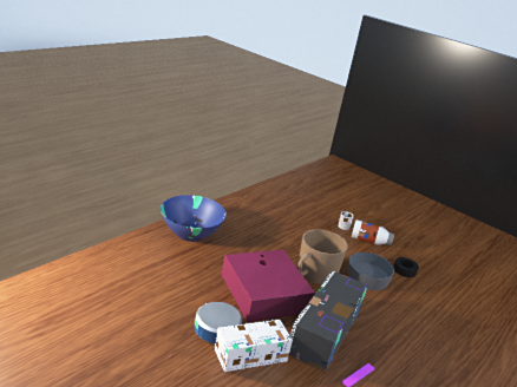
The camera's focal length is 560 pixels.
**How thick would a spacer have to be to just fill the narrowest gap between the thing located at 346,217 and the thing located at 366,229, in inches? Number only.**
0.5

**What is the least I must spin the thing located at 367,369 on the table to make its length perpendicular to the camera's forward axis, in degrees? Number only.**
44

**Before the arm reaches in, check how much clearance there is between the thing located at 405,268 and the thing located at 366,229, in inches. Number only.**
2.2

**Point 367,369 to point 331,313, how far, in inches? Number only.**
4.6

